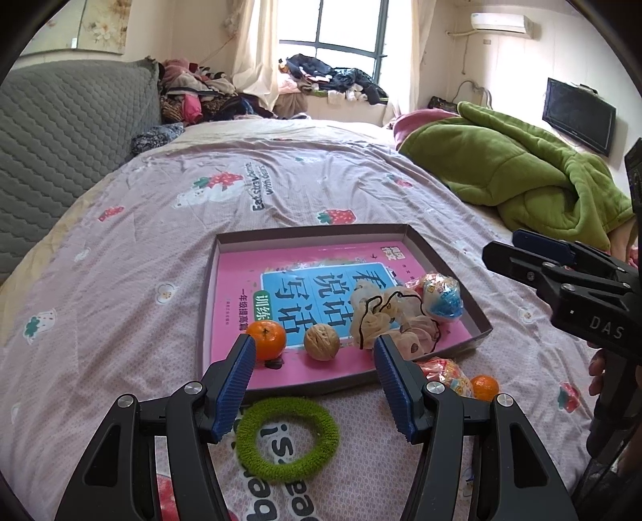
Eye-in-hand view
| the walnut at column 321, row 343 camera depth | 21.1cm |
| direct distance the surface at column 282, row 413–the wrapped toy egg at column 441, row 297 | 19.2cm |
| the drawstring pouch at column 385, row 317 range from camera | 21.7cm |
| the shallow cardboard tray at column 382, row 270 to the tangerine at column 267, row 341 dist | 19.5cm |
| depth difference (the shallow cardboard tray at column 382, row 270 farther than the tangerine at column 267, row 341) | 12.7cm |
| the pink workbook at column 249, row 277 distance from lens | 30.6cm |
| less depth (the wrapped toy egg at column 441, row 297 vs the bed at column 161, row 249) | the wrapped toy egg |
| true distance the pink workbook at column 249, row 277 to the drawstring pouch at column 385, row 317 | 17.6cm |
